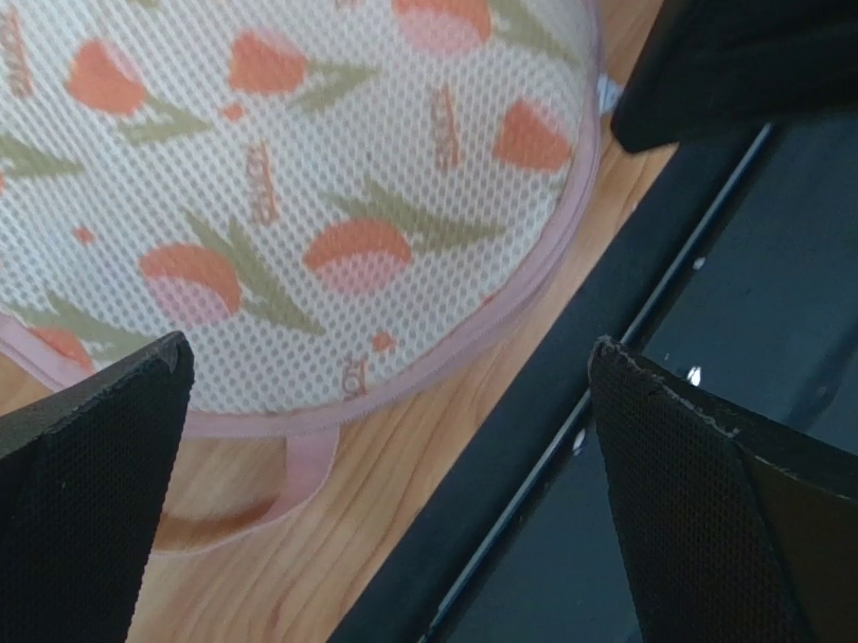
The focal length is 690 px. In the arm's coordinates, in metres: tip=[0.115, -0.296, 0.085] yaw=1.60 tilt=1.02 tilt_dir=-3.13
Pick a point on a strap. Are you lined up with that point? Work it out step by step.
Strap: pixel (309, 456)
Going straight down, the gripper lands at: (385, 359)
Gap right in the image ~ -0.024 m
Gap up in the image ~ -0.030 m
Image right, in the arm's axes = (cos(yaw), sin(yaw)) = (cos(1.60), sin(1.60)) = (-0.029, 1.000)
Image up, in the arm's axes = (-sin(yaw), cos(yaw)) = (-1.000, -0.029)
Move = gap right * image right + gap up * image up = -0.024 * (-0.029, 1.000) + (-0.030) * (-1.000, -0.029) = (0.031, -0.023) m
New position = tip + move = (0.115, -0.296) + (0.031, -0.023) = (0.146, -0.319) m
Length of the move = sqrt(0.031**2 + (-0.023)**2) = 0.039 m
Lined up (within 0.02 m)? 0.039 >= 0.02, so no
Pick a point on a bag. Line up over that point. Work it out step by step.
Bag: pixel (111, 114)
Going straight down, the gripper lands at: (385, 359)
Gap right in the image ~ -0.078 m
Gap up in the image ~ 0.068 m
Image right, in the arm's axes = (cos(yaw), sin(yaw)) = (cos(1.60), sin(1.60)) = (-0.029, 1.000)
Image up, in the arm's axes = (-sin(yaw), cos(yaw)) = (-1.000, -0.029)
Move = gap right * image right + gap up * image up = -0.078 * (-0.029, 1.000) + 0.068 * (-1.000, -0.029) = (-0.066, -0.080) m
New position = tip + move = (0.115, -0.296) + (-0.066, -0.080) = (0.049, -0.376) m
Length of the move = sqrt((-0.066)**2 + (-0.080)**2) = 0.104 m
Lined up before the move (within 0.02 m)? 0.104 >= 0.02, so no
